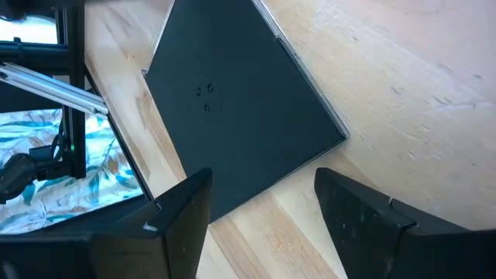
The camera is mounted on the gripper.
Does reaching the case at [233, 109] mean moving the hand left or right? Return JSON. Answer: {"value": "left"}
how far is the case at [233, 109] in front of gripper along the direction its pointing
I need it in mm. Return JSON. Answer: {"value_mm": 40}
